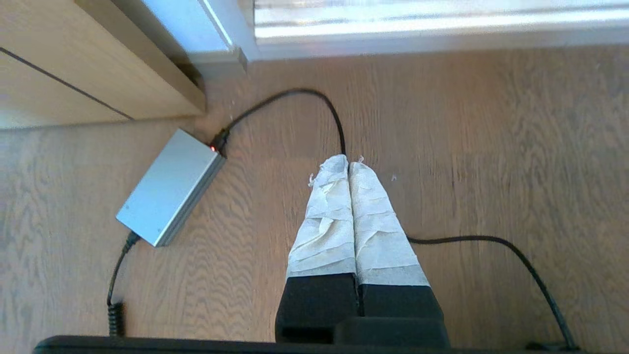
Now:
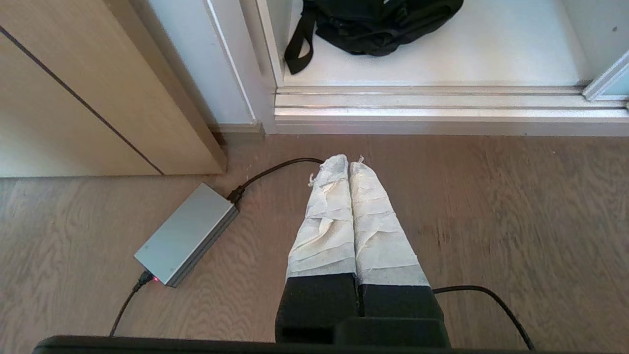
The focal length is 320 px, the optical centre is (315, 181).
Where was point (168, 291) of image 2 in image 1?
[161, 249]
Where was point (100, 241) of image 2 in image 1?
[78, 199]
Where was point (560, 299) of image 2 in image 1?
[581, 237]
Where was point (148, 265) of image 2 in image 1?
[132, 228]
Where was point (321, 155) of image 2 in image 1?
[316, 84]
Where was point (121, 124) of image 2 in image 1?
[56, 69]
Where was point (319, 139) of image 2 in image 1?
[312, 64]
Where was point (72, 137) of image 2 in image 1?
[2, 87]
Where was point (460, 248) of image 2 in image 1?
[476, 188]
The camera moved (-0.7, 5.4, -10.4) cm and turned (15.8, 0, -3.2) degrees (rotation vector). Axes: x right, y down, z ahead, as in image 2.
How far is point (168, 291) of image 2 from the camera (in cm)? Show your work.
In image 1: (161, 249)
Lens distortion: small
Corrected for the turn = (161, 249) rotated by (-15.8, 0, 3.2) degrees = (139, 339)
Parallax in y = 339 − 291 = 48 px
Pixels from centre = 339 − 181 = 158 px
Depth = (focal length × move down − pixels from centre × move ahead) ÷ parallax = (320 × 5.4 − 158 × (-10.4)) ÷ 48 = (1728 − (-1643.2)) ÷ 48 = 3371.2 ÷ 48 = 70.2 cm
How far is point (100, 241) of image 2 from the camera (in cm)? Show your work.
In image 1: (78, 199)
Lens distortion: small
Corrected for the turn = (78, 199) rotated by (-15.8, 0, 3.2) degrees = (63, 277)
Parallax in x = 63 − 100 = -37 px
Pixels from centre = 63 − 315 = -252 px
Depth = (focal length × move right − pixels from centre × move ahead) ÷ parallax = (320 × (-0.7) − (-252) × (-10.4)) ÷ (-37) = (-224 − 2620.8) ÷ (-37) = -2844.8 ÷ (-37) = 76.9 cm
